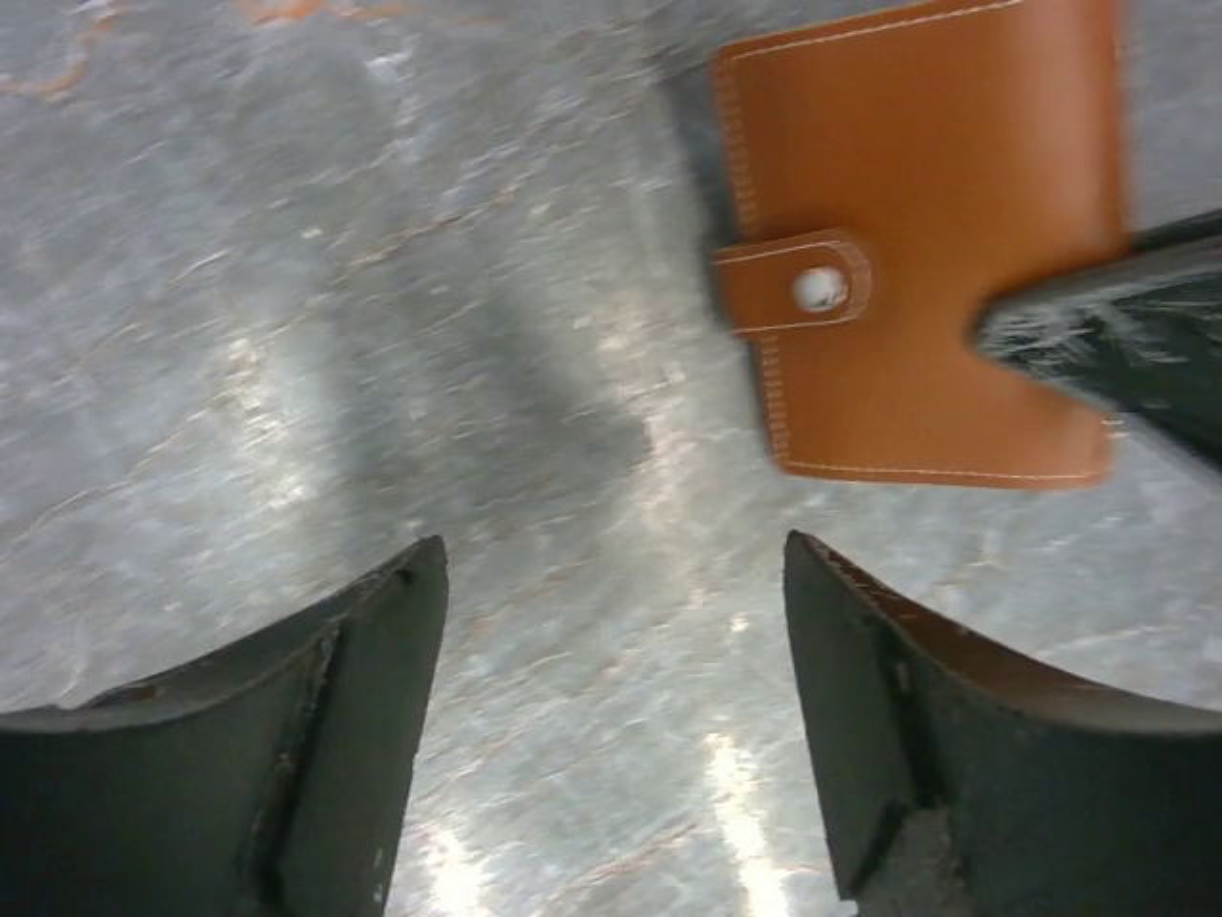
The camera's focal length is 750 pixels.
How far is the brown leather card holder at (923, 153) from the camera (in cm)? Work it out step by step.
True size ≈ 7.8 cm
Edge pixels: (732, 247), (1125, 243)
Size in the image = √((1125 − 732)² + (247 − 243)²) = 393 px
Distance = focal length × true size ÷ size in the image = 750 × 7.8 ÷ 393 = 14.9 cm
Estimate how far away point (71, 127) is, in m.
0.15
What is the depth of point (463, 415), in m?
0.18
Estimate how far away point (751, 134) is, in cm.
15.8
